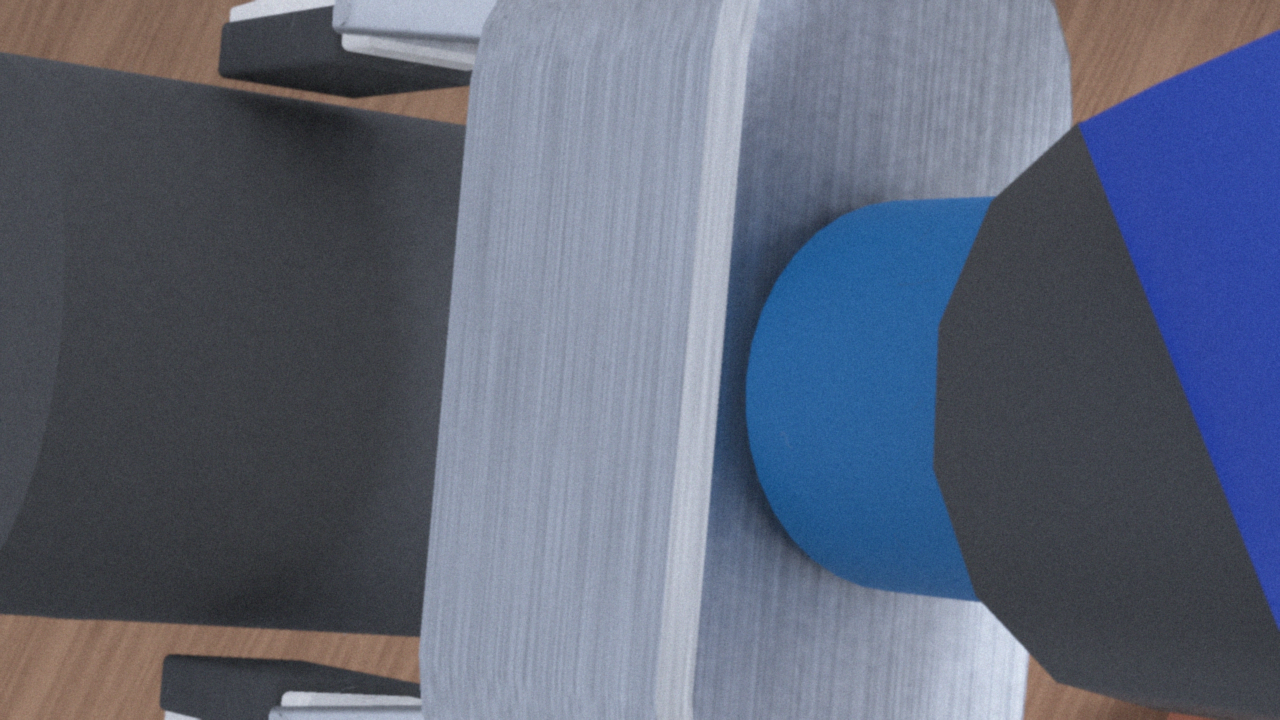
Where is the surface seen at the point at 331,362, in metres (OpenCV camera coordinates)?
(-0.048, 0.000, 0.496)

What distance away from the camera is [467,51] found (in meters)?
0.479

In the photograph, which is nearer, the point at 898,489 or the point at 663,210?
the point at 898,489

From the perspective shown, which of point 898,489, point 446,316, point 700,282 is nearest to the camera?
point 898,489

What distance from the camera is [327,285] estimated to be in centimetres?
49.7

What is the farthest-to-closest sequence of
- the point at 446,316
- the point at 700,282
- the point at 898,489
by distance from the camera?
the point at 446,316 > the point at 700,282 > the point at 898,489

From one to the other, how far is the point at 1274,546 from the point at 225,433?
0.238 m

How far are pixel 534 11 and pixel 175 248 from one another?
9.5 cm

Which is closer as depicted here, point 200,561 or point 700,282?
point 700,282

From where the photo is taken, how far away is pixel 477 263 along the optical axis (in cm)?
41.4

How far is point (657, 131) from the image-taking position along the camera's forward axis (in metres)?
0.382

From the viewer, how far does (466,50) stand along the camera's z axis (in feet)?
1.560

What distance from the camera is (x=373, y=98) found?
84.9 centimetres

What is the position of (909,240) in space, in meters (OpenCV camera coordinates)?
(0.030, -0.013, 0.359)

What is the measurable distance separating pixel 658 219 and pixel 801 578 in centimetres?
4.6

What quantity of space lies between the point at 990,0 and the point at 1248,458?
126mm

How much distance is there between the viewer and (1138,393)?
0.993ft

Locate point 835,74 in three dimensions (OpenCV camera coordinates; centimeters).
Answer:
(2.3, -3.4, 38.0)

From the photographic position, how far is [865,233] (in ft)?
1.205

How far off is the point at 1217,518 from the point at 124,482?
228 millimetres

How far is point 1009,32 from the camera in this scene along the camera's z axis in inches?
15.56

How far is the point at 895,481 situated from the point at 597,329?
5.4cm
